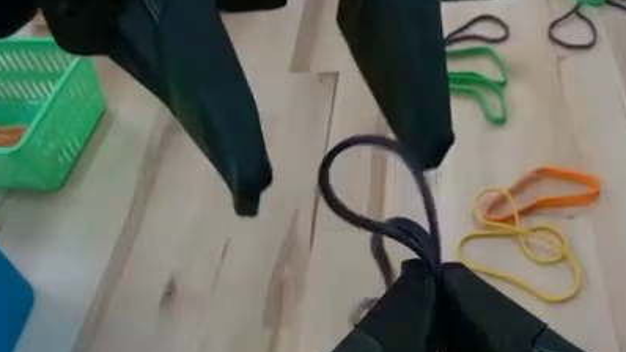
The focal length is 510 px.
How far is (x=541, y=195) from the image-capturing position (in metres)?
0.312

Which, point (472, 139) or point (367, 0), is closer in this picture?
point (367, 0)

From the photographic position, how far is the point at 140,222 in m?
0.360

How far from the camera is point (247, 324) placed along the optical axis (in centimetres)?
29.7

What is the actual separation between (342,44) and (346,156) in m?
0.126

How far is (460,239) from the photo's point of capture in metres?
0.302

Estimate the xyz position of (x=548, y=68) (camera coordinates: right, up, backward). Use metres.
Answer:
(0.185, 0.085, -0.382)

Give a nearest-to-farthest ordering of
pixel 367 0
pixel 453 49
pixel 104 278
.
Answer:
pixel 367 0
pixel 104 278
pixel 453 49

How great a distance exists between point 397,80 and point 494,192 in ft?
0.769

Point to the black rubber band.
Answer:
[384, 206]

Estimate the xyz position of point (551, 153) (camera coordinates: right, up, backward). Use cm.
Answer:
(16.3, 1.6, -33.1)

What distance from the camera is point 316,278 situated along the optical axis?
0.307m

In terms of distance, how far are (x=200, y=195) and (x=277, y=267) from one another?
0.084 meters

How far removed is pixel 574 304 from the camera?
10.41 inches

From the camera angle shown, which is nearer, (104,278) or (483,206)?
(483,206)

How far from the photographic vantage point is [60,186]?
1.289 ft

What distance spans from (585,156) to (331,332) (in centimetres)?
20.6

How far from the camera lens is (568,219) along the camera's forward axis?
297 mm
